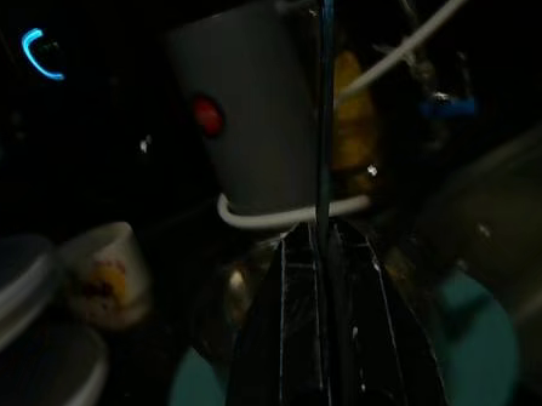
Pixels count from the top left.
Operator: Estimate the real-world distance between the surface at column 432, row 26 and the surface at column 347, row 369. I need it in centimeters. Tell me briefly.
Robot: approx 46.1cm
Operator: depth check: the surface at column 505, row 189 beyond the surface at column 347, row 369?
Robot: yes
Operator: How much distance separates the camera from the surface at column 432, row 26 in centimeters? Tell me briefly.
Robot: Around 46.3cm.
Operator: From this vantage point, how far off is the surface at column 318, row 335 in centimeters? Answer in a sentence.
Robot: That's 7.5cm.
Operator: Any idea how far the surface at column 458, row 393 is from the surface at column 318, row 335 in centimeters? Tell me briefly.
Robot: Looks like 21.6cm.
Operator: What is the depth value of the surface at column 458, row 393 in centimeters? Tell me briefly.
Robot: Somewhere near 25.5cm.
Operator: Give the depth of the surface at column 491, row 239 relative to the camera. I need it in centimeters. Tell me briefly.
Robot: Maybe 56.3cm.
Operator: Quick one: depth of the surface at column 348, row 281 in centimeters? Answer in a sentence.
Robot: The depth is 8.3cm.
